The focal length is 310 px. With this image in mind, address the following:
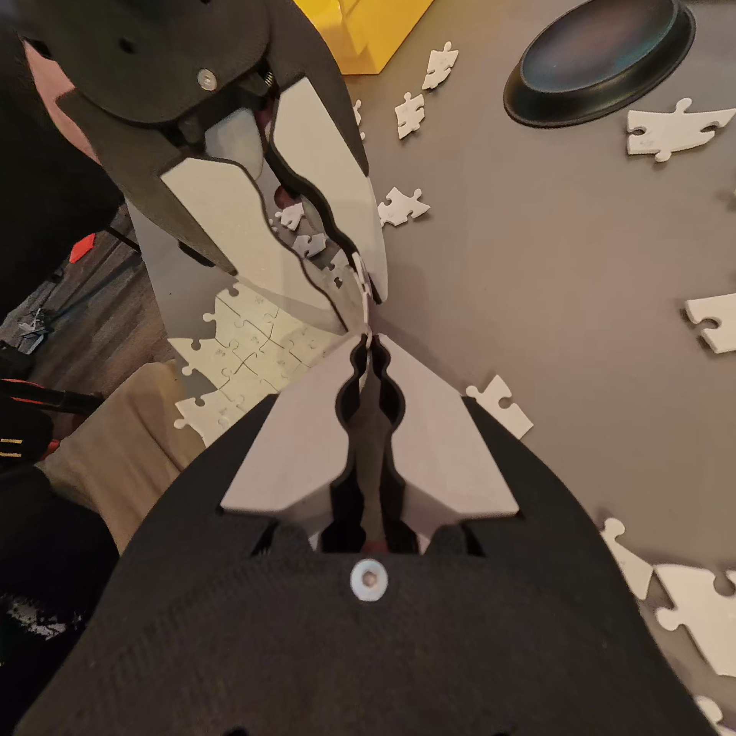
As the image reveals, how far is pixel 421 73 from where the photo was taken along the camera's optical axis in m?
0.257

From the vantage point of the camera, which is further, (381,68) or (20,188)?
(381,68)

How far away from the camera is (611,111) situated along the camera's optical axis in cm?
16.7

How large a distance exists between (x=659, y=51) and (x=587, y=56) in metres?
0.033

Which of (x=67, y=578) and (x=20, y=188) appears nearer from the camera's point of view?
(x=20, y=188)

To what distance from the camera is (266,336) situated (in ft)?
0.625

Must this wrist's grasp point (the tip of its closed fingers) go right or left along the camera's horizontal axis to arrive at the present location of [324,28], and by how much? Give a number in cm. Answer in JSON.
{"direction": "left", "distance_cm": 3.6}

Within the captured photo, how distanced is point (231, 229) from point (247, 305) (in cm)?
6.8

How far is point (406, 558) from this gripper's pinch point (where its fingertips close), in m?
0.111

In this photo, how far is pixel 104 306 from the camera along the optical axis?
216.1 cm

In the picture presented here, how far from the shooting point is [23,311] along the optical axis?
9.466 ft

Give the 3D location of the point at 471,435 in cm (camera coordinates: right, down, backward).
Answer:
(2.7, 1.8, -8.2)

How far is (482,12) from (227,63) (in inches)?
10.49

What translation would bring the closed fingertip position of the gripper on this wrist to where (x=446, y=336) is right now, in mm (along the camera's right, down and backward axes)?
(43, -2, -18)

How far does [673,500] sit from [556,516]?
8.6 cm

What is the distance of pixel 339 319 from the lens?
145mm

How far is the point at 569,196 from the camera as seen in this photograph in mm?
164

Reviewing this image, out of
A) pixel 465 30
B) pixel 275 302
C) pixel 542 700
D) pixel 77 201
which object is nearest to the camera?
pixel 542 700

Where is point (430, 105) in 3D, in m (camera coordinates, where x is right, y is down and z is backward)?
(0.048, -0.204, -0.239)

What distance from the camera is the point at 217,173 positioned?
0.117 metres

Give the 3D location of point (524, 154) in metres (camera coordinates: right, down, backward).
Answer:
(0.094, -0.129, -0.186)

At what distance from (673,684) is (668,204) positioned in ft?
0.595

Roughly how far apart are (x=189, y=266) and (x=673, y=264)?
38.7cm

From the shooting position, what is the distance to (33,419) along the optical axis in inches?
45.25

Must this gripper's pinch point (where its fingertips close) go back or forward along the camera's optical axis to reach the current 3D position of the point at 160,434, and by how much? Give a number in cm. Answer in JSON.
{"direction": "forward", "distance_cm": 16.1}

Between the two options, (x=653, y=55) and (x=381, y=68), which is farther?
(x=381, y=68)

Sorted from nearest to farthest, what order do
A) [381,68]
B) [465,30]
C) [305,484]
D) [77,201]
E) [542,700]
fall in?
[542,700]
[305,484]
[77,201]
[465,30]
[381,68]
